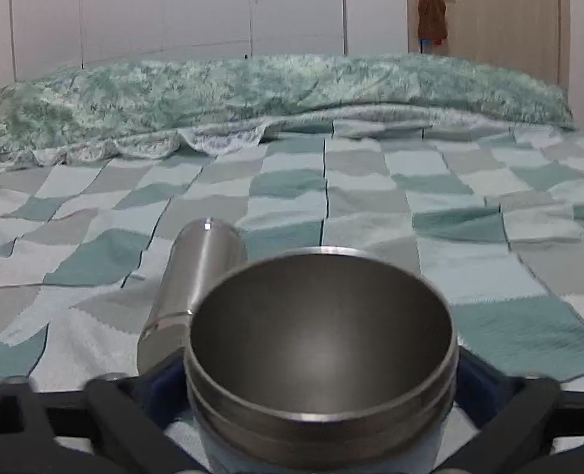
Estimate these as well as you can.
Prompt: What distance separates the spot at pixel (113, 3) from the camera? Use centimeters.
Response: About 183.2cm

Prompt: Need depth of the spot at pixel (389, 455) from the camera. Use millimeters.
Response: About 95mm

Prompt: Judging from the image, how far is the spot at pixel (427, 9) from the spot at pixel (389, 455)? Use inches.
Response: About 84.6in

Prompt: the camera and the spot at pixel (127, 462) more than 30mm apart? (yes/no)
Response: Yes

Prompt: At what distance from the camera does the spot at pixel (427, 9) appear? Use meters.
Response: About 1.831m

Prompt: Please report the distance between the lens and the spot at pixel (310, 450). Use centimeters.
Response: About 9.3cm

